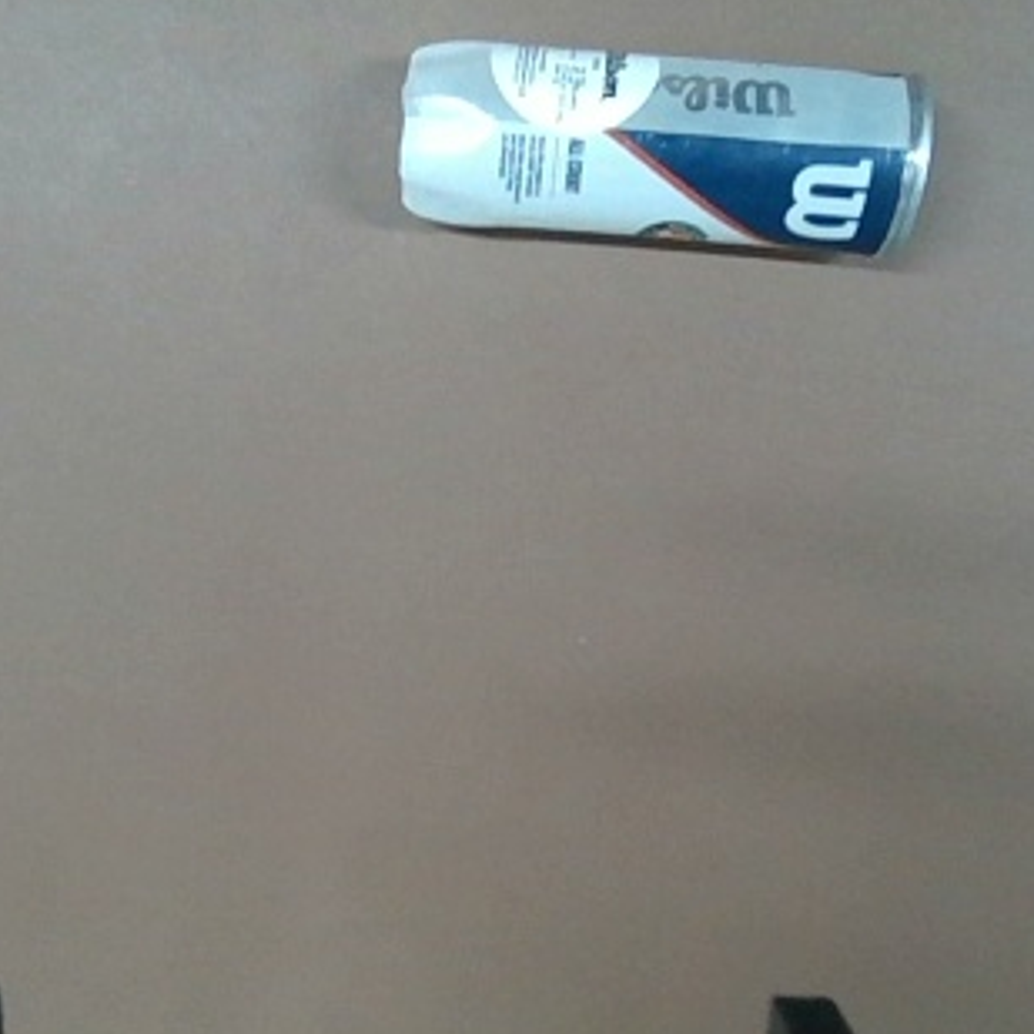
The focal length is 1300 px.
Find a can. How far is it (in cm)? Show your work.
Location: (530, 138)
Edges: (402, 127), (929, 170)
Size in pixels = √((929 − 402)² + (170 − 127)²) = 529 px
True size ≈ 21.5 cm
Depth = focal length × true size / size in pixels = 1300 × 21.5 / 529 = 52.8 cm
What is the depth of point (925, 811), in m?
0.664
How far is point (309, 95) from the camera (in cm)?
59.7
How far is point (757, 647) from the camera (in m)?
0.648
